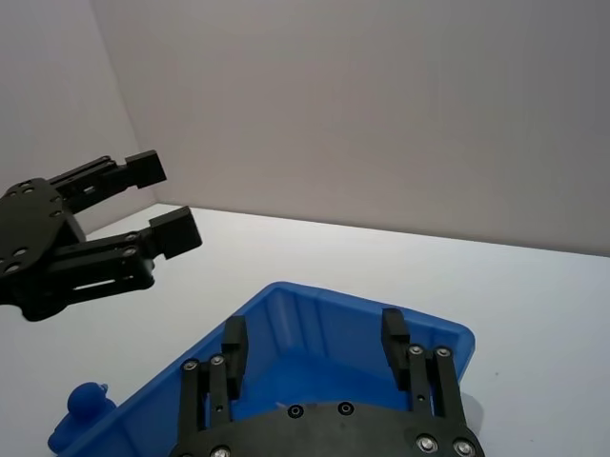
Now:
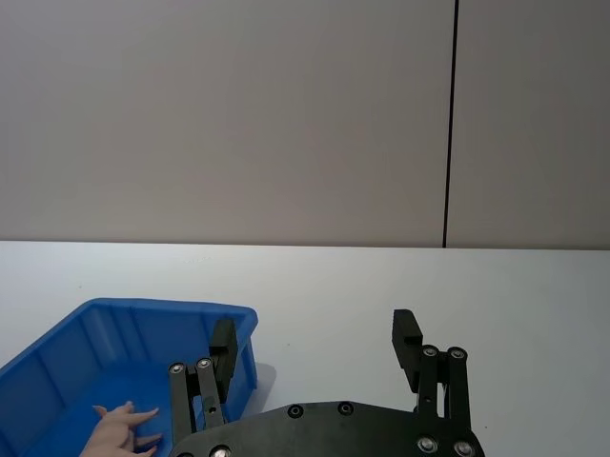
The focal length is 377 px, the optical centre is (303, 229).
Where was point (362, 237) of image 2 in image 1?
[595, 244]
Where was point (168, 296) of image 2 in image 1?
[343, 285]
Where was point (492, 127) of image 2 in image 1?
out of view
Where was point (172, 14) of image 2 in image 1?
out of view
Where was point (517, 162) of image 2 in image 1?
out of view
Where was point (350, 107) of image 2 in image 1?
out of view
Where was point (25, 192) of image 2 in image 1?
[216, 166]
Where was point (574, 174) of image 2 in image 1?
out of view
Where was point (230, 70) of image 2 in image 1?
[438, 28]
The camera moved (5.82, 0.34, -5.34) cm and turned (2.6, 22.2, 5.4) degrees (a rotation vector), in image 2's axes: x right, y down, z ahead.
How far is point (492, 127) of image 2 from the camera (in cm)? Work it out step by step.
Match in image 1: out of view, so can't triangulate
Depth ≈ 45.6 cm
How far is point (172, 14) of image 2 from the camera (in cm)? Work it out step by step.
Match in image 1: out of view, so can't triangulate
Depth ≈ 47.9 cm
